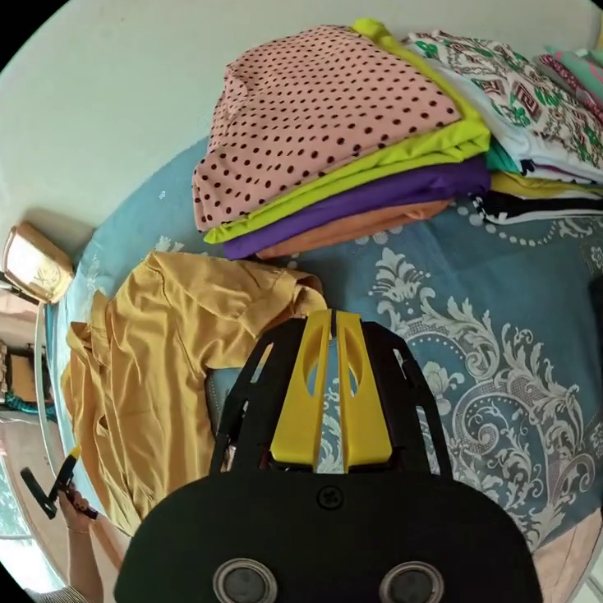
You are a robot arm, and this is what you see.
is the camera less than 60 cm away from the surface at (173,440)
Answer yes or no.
yes

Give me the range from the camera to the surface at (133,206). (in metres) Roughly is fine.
0.48 m

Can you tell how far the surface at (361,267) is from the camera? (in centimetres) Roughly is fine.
25 cm

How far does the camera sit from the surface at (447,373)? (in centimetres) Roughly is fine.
19 cm

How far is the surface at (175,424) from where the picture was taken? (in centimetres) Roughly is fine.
29 cm

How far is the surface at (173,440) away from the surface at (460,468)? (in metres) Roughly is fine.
0.38 m

